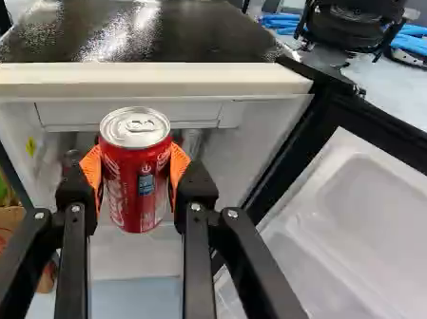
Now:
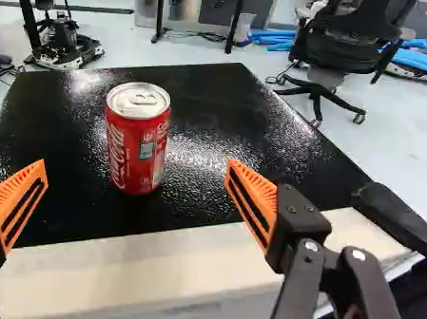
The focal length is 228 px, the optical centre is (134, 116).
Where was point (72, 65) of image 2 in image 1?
hidden
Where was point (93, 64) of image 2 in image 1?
hidden
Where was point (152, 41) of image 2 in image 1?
hidden
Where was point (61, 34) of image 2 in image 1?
hidden
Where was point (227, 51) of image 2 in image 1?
hidden
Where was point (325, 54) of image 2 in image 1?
[328, 31]
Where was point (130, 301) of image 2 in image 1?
[108, 81]
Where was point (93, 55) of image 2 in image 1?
hidden
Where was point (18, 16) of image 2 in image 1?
out of view
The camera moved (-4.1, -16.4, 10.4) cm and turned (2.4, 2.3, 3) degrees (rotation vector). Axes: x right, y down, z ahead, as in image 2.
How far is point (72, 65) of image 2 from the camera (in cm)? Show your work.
Match in image 1: hidden, so can't triangulate
Estimated depth ≈ 212.2 cm
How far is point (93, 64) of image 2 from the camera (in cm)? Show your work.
Match in image 1: hidden, so can't triangulate
Estimated depth ≈ 233.1 cm
